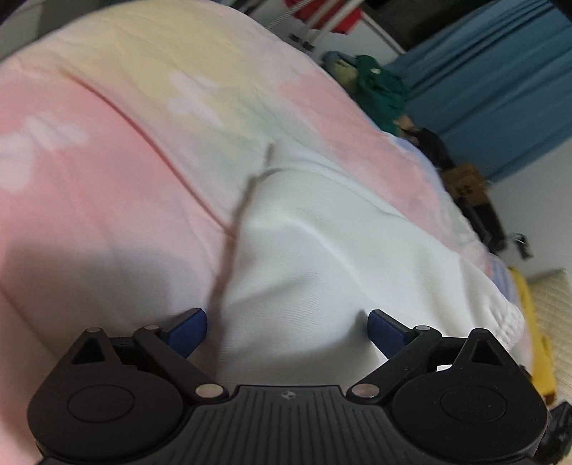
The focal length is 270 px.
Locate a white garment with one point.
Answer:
[321, 258]

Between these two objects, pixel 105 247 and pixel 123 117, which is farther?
pixel 123 117

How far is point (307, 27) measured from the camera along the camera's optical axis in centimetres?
92.2

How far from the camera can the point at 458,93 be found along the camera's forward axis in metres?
1.359

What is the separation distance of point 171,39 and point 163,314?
1.065 ft

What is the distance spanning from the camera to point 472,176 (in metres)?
1.590

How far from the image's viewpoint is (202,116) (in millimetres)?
207

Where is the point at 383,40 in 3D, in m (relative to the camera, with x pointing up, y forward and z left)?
(1.339, 1.243, -0.598)

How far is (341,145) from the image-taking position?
16.42 inches

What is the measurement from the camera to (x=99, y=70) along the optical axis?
5.76 inches

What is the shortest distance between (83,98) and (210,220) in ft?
0.473

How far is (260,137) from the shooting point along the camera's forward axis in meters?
0.248

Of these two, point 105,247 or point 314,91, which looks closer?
point 105,247

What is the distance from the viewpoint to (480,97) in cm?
133.1

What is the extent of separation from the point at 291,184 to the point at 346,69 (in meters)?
1.439

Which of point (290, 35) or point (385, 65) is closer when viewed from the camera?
point (290, 35)

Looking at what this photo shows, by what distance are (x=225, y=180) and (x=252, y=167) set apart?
37mm

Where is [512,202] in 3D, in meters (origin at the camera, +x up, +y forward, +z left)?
(0.411, 1.686, -1.915)
